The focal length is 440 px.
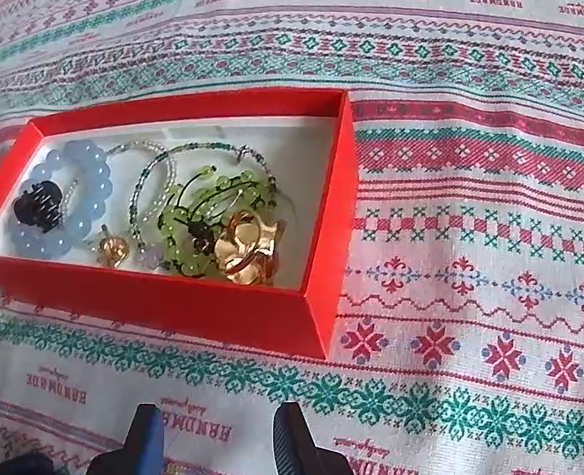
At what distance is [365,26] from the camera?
0.275 metres

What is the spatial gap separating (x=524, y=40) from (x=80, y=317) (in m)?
0.318

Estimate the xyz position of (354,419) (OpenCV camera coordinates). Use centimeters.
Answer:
(2.4, 6.3, 14.6)

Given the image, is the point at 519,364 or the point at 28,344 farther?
the point at 28,344

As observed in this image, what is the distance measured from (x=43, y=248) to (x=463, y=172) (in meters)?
0.195

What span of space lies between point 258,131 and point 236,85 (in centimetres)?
8.1

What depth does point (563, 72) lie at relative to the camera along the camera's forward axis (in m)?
0.228

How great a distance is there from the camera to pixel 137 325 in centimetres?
18.1

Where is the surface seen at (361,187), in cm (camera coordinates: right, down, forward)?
(3.4, -2.5, 21.1)

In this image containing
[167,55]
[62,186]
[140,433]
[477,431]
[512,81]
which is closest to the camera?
[140,433]

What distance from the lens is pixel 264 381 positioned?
159mm

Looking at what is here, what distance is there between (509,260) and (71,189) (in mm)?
202

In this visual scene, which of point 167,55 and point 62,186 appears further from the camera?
point 167,55

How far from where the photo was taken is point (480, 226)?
0.580 feet

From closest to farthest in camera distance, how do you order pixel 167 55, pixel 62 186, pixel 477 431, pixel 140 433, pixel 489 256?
pixel 140 433
pixel 477 431
pixel 489 256
pixel 62 186
pixel 167 55

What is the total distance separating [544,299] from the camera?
15.7cm

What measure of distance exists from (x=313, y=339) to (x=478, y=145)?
0.127m

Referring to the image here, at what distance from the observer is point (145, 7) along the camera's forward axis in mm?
343

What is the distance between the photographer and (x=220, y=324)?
15.5 cm

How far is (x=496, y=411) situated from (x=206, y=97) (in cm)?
17.2

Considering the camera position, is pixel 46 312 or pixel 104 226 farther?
pixel 46 312

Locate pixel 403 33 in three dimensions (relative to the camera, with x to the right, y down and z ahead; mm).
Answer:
(78, -137, 267)

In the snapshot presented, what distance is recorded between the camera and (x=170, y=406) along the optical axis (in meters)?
0.159
